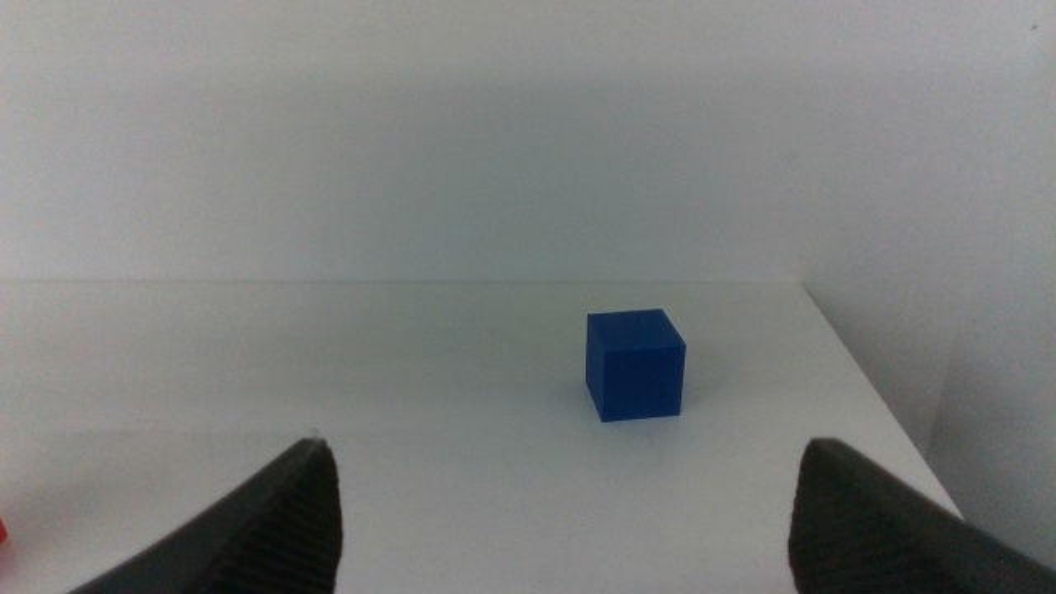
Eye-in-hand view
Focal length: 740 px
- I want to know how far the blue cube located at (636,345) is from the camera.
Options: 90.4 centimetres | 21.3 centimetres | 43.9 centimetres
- 43.9 centimetres
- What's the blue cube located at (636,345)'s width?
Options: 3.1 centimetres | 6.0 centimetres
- 6.0 centimetres
